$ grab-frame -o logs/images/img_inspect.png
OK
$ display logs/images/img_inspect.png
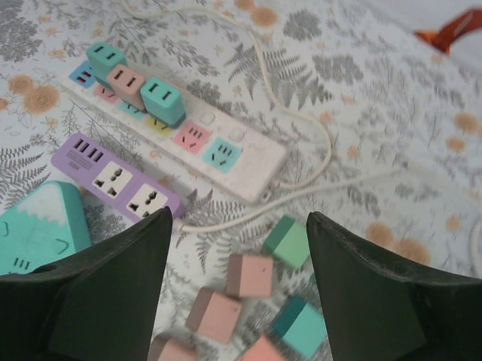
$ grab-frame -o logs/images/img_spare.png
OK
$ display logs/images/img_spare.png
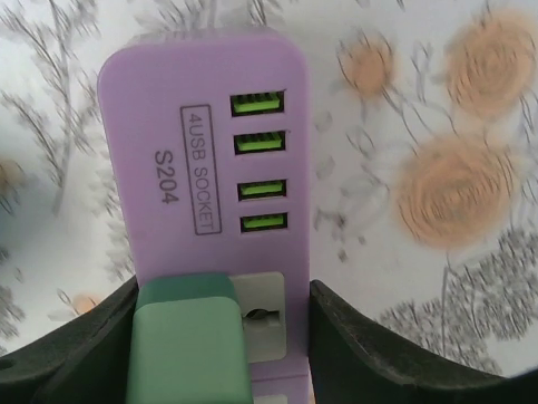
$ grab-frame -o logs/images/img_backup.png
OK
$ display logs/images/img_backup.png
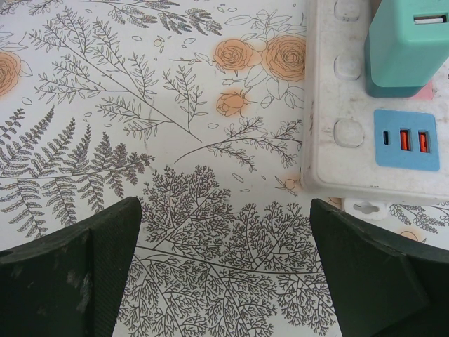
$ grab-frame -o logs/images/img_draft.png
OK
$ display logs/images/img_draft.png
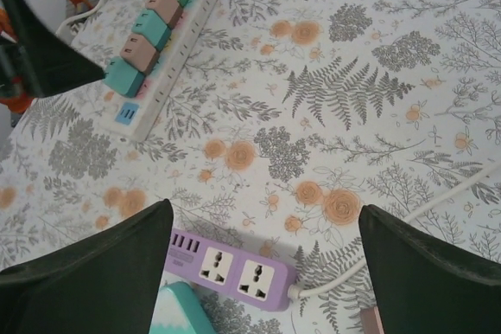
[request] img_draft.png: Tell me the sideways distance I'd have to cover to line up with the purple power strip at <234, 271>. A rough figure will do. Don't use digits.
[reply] thirty-five millimetres left
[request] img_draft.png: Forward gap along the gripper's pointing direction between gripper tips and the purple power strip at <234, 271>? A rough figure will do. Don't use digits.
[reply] sixty-six millimetres
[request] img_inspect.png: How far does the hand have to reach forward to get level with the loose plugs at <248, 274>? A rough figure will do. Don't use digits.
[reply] thirty-seven millimetres
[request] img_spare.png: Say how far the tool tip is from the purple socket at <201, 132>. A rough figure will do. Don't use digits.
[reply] sixty-two millimetres
